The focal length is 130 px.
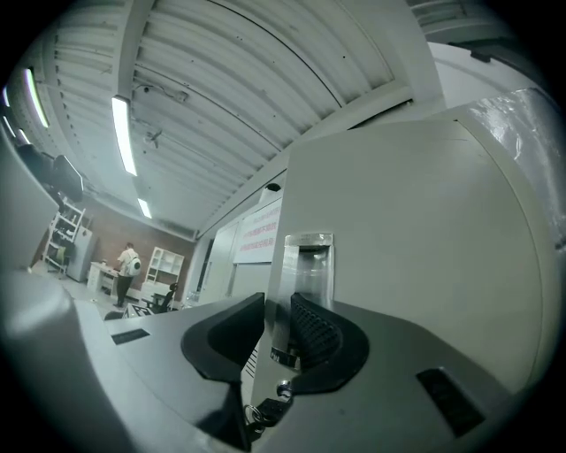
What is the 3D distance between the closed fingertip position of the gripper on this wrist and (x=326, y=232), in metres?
0.068

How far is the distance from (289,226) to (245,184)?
195.9 centimetres

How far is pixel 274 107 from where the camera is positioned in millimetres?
918

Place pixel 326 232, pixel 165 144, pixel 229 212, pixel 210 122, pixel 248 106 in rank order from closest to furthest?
pixel 326 232 → pixel 248 106 → pixel 210 122 → pixel 165 144 → pixel 229 212

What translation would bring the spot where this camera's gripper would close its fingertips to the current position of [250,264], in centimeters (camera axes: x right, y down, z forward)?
(-6.2, 3.2, 19.8)

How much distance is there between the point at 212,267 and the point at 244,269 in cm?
30.0

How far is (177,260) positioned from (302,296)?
204.21 inches

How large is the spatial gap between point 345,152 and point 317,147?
0.114ft

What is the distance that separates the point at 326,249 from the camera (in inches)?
4.24

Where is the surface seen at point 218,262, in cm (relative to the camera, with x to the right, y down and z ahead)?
(-24.0, 13.1, 49.0)

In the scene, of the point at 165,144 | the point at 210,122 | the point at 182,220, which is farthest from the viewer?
the point at 182,220

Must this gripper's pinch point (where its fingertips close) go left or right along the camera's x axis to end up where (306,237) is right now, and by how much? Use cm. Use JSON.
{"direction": "right", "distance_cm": 2.9}

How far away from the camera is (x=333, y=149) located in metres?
0.126

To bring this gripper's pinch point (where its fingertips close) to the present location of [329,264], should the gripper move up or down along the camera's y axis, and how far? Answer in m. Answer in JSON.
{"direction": "up", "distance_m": 0.023}

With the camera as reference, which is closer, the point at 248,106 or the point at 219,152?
the point at 248,106

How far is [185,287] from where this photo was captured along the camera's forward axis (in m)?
3.747

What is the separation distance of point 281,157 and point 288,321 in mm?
1473

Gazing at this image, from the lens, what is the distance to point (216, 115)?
0.985m

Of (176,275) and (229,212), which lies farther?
(176,275)

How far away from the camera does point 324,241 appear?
107 millimetres

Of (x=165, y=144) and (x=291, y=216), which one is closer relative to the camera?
(x=291, y=216)

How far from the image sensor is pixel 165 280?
3417 mm

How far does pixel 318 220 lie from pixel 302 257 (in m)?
0.035

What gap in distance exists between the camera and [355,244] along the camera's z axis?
10.2 cm

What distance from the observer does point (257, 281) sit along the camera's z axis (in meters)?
0.258

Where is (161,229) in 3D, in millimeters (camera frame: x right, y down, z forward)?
(-4005, 25, 3644)

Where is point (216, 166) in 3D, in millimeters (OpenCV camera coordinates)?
(-871, -846, 1628)
